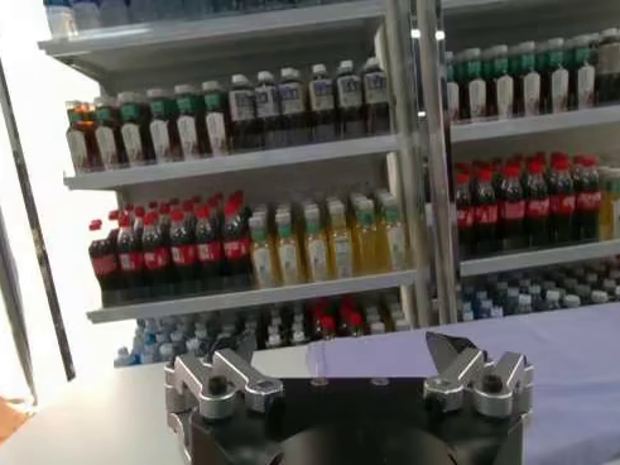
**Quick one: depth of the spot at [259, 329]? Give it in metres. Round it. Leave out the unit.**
1.3

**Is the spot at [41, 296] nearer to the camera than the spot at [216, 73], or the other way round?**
spot at [216, 73]

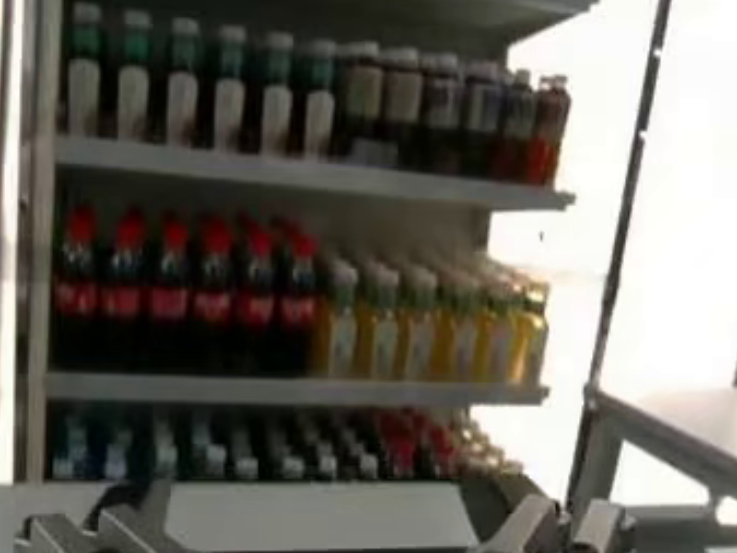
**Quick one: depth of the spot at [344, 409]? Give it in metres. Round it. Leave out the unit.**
1.5

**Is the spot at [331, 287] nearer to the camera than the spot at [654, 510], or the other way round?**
spot at [331, 287]

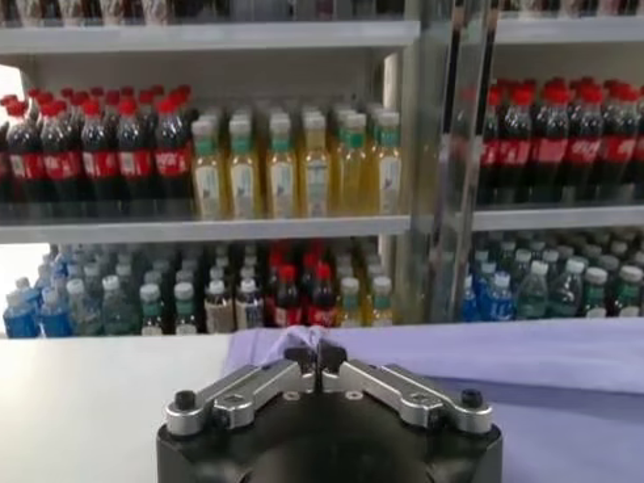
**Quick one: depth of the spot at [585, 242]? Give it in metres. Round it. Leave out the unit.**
1.2

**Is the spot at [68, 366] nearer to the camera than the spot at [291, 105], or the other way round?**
spot at [68, 366]

